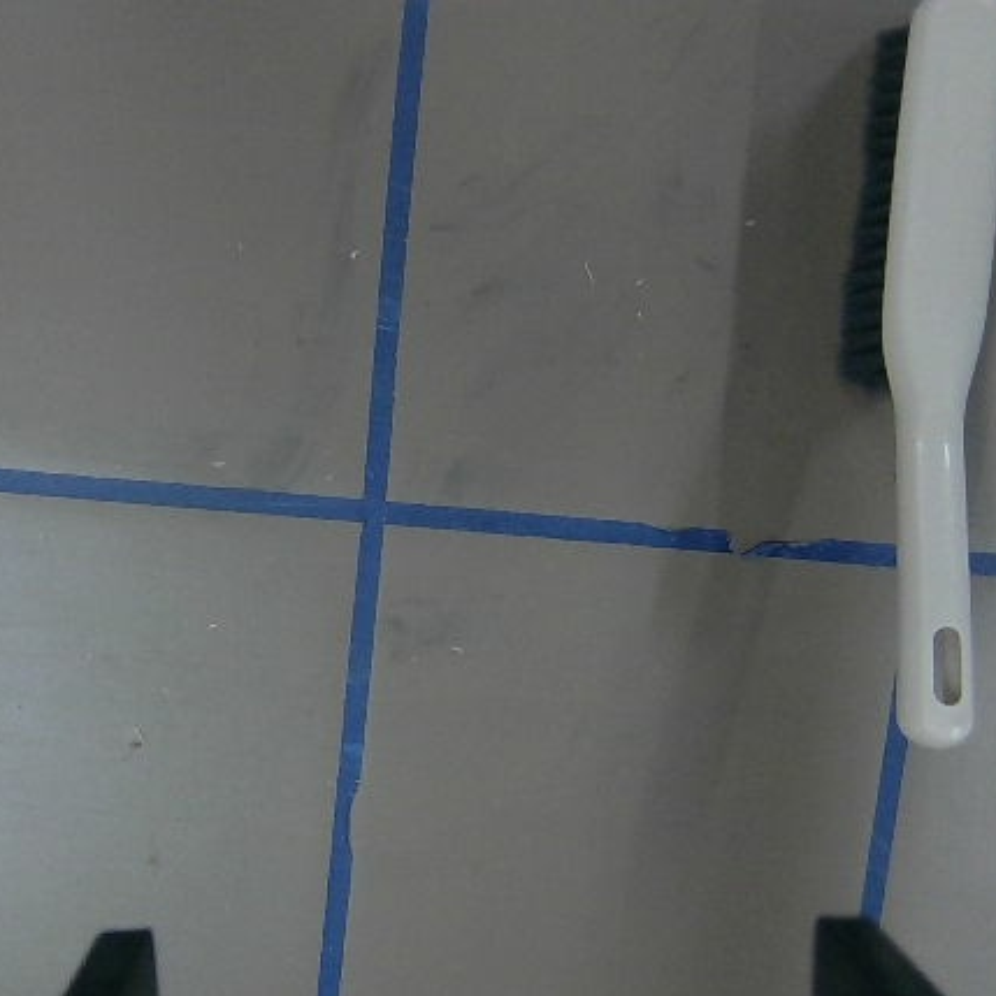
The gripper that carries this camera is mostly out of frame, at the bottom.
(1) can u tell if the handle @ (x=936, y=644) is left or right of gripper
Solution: The handle @ (x=936, y=644) lies to the gripper's right.
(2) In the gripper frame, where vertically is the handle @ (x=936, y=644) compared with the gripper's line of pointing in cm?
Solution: To line the gripper up with the handle @ (x=936, y=644) in its own frame, it must move 0.5 centimetres up.
